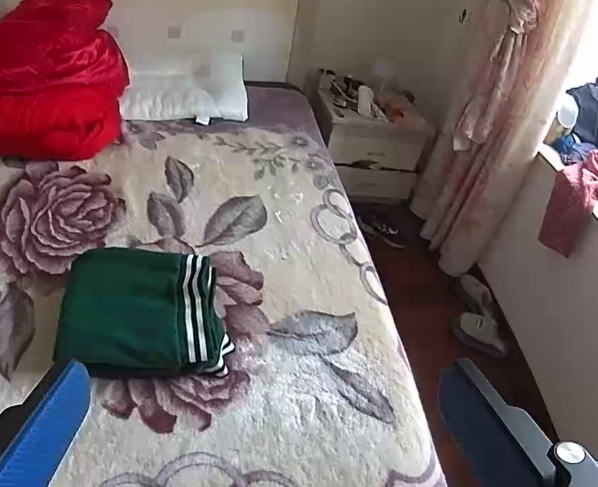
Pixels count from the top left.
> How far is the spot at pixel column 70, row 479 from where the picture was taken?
about 2.3 feet
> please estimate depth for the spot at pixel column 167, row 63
about 5.7 feet
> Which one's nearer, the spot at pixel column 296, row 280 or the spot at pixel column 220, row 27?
the spot at pixel column 296, row 280
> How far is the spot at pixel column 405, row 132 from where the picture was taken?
about 7.1 feet
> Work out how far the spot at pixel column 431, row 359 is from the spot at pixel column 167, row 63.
about 5.9 feet
